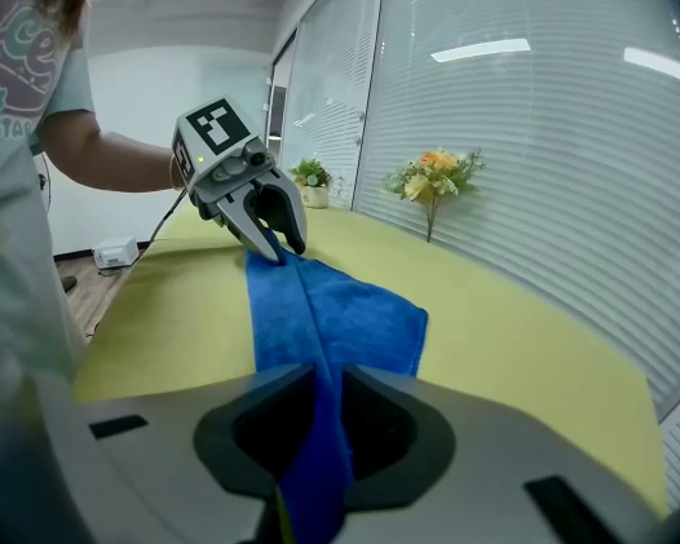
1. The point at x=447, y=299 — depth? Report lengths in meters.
0.240 meters
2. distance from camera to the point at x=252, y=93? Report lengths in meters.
1.658 meters
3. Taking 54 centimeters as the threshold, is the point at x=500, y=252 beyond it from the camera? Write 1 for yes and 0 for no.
0
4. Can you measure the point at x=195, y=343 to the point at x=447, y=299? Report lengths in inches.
10.9 inches
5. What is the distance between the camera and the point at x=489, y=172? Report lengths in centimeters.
35.0 centimeters
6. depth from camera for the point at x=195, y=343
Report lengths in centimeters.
11.9 centimeters
